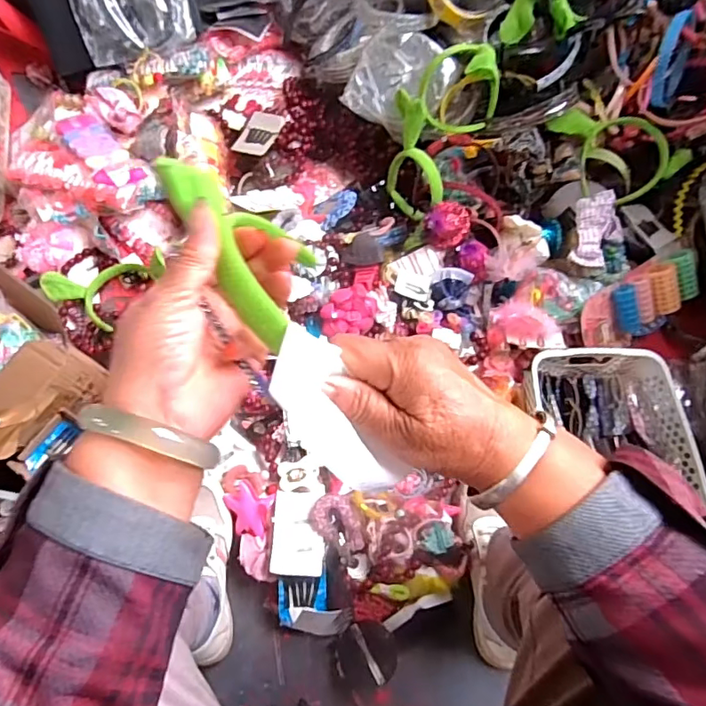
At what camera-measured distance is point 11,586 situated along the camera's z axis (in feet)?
0.714

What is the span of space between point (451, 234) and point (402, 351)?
593mm

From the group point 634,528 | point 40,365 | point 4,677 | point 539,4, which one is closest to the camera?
point 4,677

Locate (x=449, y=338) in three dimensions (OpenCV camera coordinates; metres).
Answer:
(0.140, -0.020, 0.803)

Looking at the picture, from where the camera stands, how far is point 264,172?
2.967ft

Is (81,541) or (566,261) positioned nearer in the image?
(81,541)

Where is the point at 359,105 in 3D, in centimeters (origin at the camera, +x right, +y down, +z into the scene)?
(0.6, -40.1, 86.5)

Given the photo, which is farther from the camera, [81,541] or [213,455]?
[213,455]

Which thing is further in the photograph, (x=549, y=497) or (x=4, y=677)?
(x=549, y=497)

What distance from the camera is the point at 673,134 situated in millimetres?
850

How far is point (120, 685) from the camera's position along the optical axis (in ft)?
0.726

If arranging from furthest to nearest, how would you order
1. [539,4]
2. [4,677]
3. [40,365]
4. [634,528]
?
1. [539,4]
2. [40,365]
3. [634,528]
4. [4,677]

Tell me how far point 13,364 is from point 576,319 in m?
0.766

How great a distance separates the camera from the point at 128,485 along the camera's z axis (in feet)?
0.778

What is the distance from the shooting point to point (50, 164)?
2.579 feet

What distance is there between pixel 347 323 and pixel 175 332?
1.759ft

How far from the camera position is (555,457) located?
276mm

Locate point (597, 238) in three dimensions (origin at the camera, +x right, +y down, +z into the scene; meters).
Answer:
(0.355, -0.167, 0.823)

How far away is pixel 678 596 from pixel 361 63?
0.851 meters

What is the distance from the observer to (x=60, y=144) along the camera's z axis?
78.8 cm

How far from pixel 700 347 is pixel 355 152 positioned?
63.5 cm

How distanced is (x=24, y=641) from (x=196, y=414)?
12.3 cm

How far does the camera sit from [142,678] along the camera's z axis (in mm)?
235
